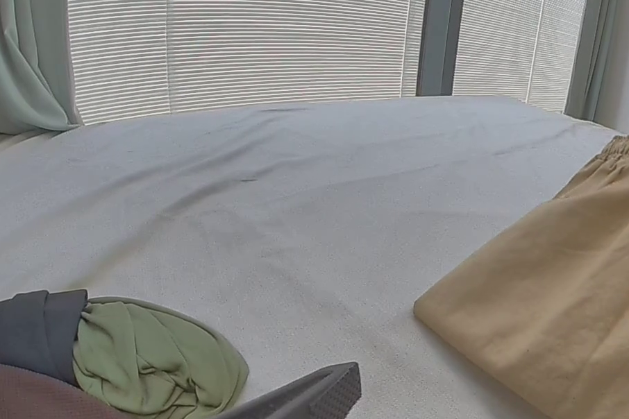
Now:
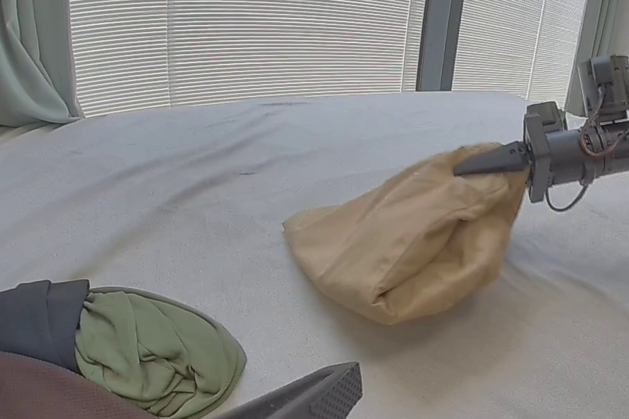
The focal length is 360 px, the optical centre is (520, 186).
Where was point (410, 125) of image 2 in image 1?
[411, 130]
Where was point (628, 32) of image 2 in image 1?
[627, 35]
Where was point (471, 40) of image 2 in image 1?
[471, 45]
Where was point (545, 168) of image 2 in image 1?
moved
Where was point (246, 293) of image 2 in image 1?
[248, 304]
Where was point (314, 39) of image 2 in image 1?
[314, 45]
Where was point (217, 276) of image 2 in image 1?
[218, 286]
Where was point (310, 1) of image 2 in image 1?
[309, 8]
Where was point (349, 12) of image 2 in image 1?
[348, 18]
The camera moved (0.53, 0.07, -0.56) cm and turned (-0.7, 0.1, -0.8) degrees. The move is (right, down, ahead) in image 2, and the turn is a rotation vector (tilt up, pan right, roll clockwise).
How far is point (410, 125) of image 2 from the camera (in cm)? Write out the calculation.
Same point in image 1: (411, 130)
Lens distortion: small
Corrected for the turn = (411, 130) rotated by (0.7, -0.1, 0.8) degrees = (411, 124)
Parallax in x = 411 - 410 = 1 px, too small to triangulate
Depth by eye ~ 88.5 cm
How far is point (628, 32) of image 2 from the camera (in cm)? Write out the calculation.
Same point in image 1: (627, 35)
Lens distortion: too large to triangulate
Depth by eye ~ 198.6 cm
